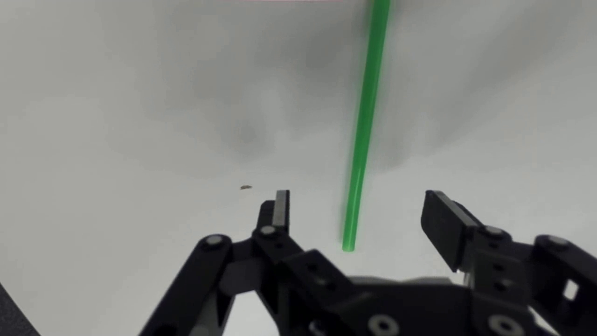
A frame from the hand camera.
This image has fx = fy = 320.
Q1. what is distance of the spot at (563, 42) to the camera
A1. 151 millimeters

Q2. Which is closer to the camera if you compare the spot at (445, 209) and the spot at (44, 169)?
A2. the spot at (445, 209)

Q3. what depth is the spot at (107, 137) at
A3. 199 millimeters

